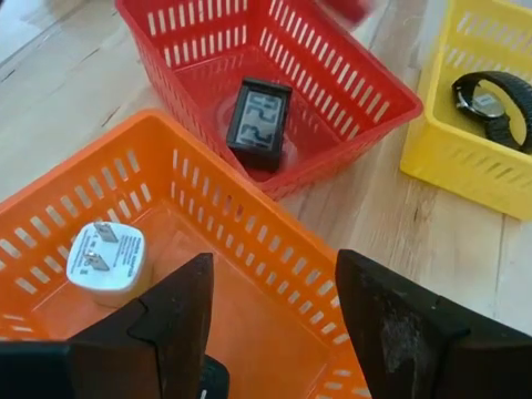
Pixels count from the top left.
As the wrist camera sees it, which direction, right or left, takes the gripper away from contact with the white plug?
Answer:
right
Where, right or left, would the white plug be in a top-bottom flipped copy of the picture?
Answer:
left
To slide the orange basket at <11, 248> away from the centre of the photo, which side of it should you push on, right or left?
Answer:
right
